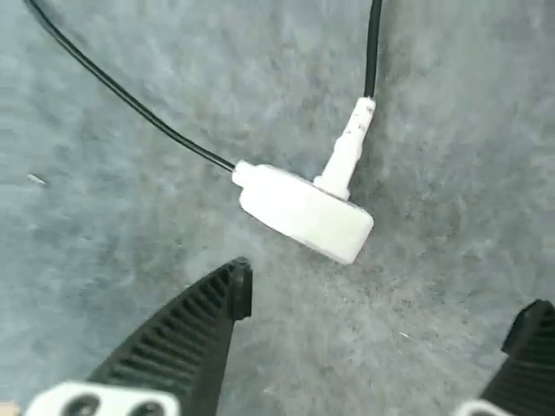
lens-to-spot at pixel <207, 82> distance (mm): 166
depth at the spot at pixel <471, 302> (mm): 171
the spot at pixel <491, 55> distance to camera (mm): 153
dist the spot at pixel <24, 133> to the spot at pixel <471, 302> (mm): 214
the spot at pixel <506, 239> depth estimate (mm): 165
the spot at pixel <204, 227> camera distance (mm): 177
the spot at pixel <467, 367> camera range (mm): 176
